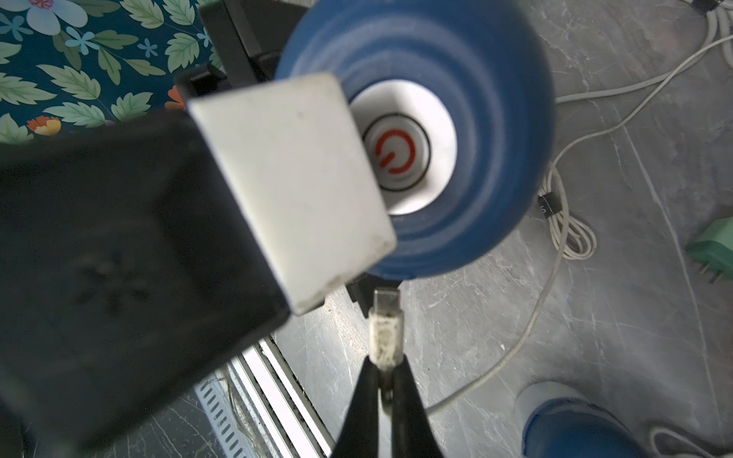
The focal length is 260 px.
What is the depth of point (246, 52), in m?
0.101
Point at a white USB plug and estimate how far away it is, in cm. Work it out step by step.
Location: (386, 325)
Endpoints: (369, 331), (403, 331)
Size in pixels = 403 - 369 = 34 px
Real size ~ 1.1 cm
Depth = focal length * real size / size in pixels = 260 * 1.1 / 34 = 8.4 cm
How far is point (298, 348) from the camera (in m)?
0.362
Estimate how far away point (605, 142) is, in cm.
31.6
